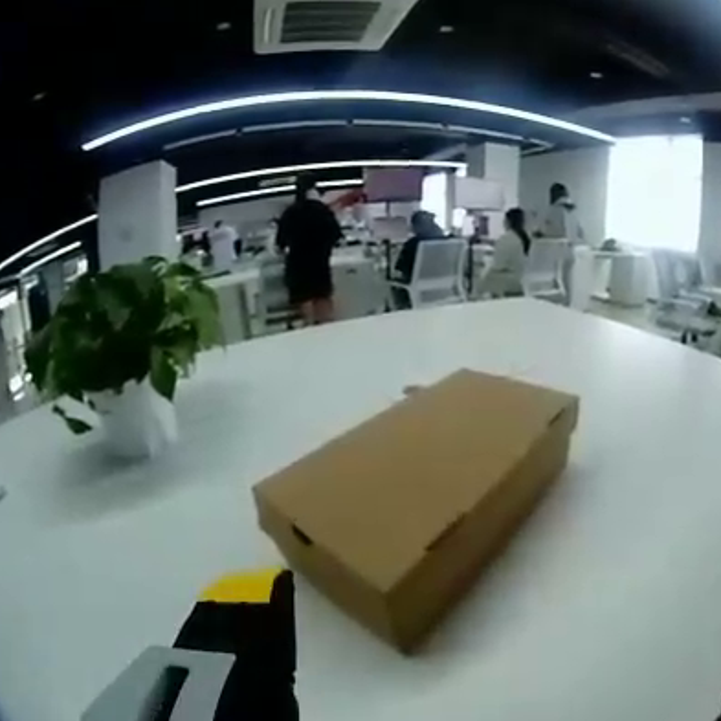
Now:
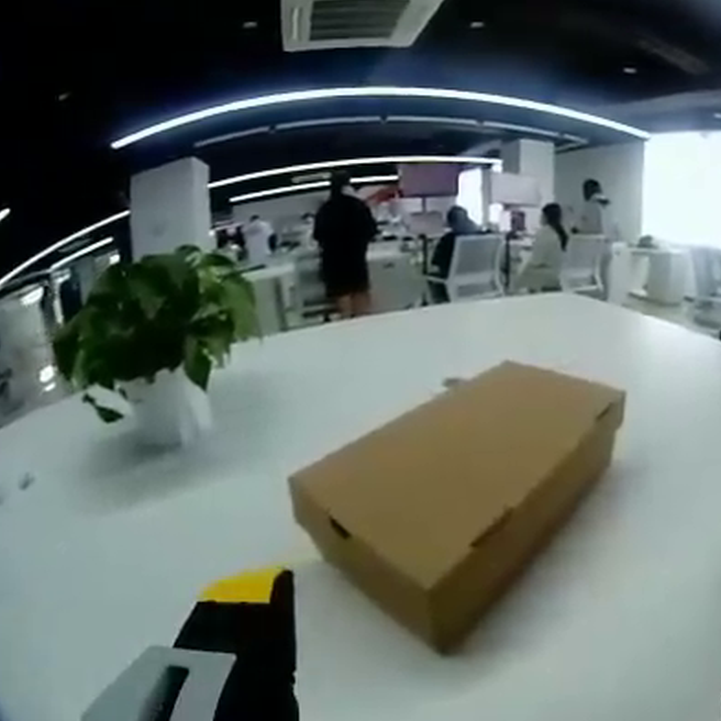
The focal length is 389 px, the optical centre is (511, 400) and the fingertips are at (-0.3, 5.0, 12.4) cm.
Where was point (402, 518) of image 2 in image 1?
[361, 524]
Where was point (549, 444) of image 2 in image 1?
[501, 450]
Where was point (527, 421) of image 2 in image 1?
[481, 427]
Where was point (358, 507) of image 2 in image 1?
[319, 514]
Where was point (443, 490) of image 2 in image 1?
[399, 497]
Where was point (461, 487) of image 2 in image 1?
[416, 493]
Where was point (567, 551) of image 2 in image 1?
[523, 554]
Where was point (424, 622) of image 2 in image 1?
[384, 624]
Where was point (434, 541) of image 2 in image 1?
[392, 546]
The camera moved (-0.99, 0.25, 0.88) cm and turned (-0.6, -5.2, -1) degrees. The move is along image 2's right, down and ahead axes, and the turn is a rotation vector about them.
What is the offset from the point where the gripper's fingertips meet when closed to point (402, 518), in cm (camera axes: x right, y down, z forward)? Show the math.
Same point in image 1: (361, 524)
Lens distortion: too large to triangulate
Estimated depth ≈ 23.1 cm
Right of the camera ≈ -6.9 cm
Down from the camera ≈ 7.4 cm
Offset = (right, down, depth) - fingertips = (-6.9, 7.4, 23.1) - (-0.3, 5.0, 12.4) = (-6.6, 2.4, 10.7) cm
Is that point where the fingertips would close? no
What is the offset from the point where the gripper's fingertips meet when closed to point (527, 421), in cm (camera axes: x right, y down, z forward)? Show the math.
Same point in image 1: (481, 427)
Lens distortion: small
Corrected for the turn = (481, 427) rotated by (0.6, 5.2, 1) degrees = (516, 423)
Disparity in x = 516 - 527 = -11 px
Pixels from centre = 516 - 511 = 5 px
Depth = (focal length × move right - pixels from centre × move ahead) / disparity = (389 × (-0.99) - 5 × 0.88) / (-11) = (-385.11 - 4.4) / (-11) = -389.51 / (-11) = 35.4 cm
Right of the camera = (x - centre x) × depth / focal length = (527 - 511) × 35.4 / 389 = 1.5 cm
Down from the camera = (y - centre y) × depth / focal length = (421 - 400) × 35.4 / 389 = 1.9 cm
Offset = (right, down, depth) - fingertips = (1.5, 1.9, 35.4) - (-0.3, 5.0, 12.4) = (1.8, -3.1, 23.0) cm
Is that point where the fingertips would close? no
